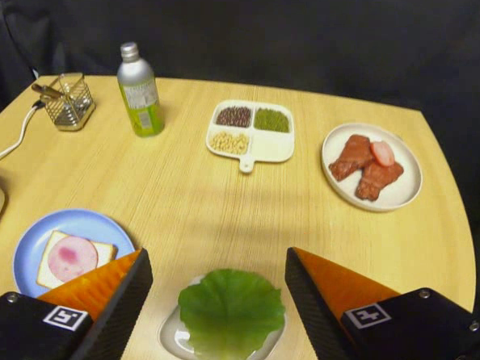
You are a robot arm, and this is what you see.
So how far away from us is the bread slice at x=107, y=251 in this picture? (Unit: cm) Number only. 30.8
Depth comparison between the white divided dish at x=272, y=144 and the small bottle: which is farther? white divided dish
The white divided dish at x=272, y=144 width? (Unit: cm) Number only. 16.4
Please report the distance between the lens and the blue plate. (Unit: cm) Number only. 34.5
